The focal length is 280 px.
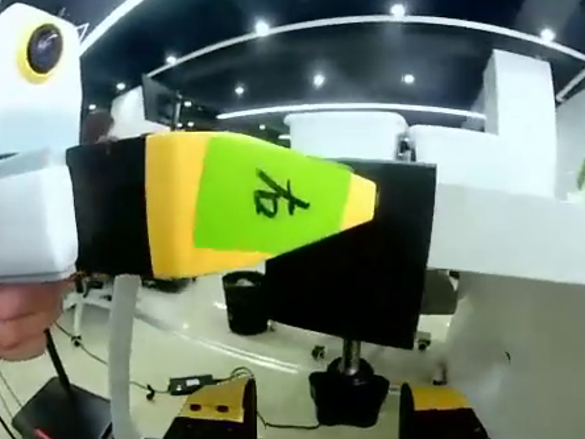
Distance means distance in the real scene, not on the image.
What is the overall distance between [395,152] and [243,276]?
1.124 metres

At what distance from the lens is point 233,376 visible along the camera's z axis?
1.008 m

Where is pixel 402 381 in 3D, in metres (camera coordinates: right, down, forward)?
(0.444, 0.674, 0.949)

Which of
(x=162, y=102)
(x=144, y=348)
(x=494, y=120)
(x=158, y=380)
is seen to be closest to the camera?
(x=158, y=380)

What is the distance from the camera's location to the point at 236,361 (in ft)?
3.666

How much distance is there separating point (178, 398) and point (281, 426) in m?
0.408

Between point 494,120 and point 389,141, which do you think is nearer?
point 389,141

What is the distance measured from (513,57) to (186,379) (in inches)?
156.73

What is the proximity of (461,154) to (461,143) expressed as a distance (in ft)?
0.131

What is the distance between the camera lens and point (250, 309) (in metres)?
1.373

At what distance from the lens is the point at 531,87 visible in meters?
1.969

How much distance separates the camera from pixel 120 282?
51.1cm

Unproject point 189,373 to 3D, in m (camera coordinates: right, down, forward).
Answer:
(-0.466, 0.636, 0.999)

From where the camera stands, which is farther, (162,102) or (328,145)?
(162,102)

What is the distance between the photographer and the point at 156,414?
0.720m

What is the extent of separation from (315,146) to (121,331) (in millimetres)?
842

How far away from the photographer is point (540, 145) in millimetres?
2022

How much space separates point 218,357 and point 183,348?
0.651 ft

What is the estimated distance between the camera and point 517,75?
2026 millimetres

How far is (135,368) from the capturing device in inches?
38.03

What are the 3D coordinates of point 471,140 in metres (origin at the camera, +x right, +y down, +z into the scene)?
(0.563, -0.274, 0.741)

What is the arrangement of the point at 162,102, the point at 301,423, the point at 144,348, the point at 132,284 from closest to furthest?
the point at 132,284
the point at 301,423
the point at 144,348
the point at 162,102

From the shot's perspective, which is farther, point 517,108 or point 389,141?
point 517,108
